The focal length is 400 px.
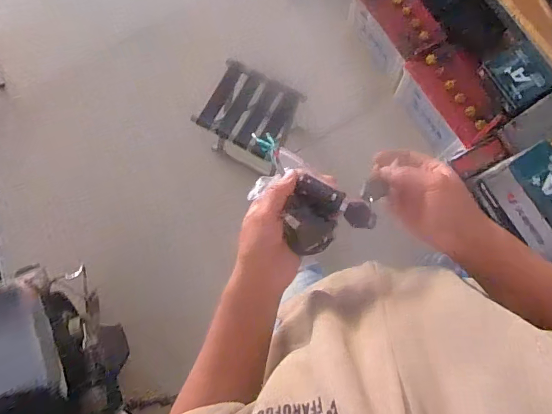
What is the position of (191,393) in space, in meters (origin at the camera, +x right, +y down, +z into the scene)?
(-0.081, 0.183, 0.412)

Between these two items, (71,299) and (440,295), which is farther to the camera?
(71,299)

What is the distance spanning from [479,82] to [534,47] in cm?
19.4

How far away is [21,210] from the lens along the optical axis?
1.464 metres

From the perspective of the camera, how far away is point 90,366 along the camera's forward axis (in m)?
1.176

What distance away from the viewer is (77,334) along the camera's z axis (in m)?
1.235

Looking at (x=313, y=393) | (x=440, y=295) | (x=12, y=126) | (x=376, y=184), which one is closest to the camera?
(x=313, y=393)

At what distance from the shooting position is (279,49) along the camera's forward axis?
2.264 m

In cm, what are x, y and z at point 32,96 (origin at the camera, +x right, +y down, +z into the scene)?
(-98.0, -45.2, 169.5)

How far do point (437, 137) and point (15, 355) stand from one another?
1388 millimetres

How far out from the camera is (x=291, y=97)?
1300 millimetres

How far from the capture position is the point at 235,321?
1.333 ft

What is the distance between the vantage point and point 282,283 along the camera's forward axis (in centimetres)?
42.3

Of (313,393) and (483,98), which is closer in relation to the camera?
(313,393)

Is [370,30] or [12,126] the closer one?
[370,30]

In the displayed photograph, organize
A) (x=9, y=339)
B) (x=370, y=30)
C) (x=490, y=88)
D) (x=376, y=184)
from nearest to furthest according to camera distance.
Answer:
(x=376, y=184) < (x=9, y=339) < (x=490, y=88) < (x=370, y=30)

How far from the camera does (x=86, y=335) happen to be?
4.110 feet

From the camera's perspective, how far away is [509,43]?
125.6 centimetres

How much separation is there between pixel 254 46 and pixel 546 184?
171.3 cm

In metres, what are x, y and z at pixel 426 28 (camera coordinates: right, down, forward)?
(0.531, -0.625, 1.349)

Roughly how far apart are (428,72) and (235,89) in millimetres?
640

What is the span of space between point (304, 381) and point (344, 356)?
0.034 m

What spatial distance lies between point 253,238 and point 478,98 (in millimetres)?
1169
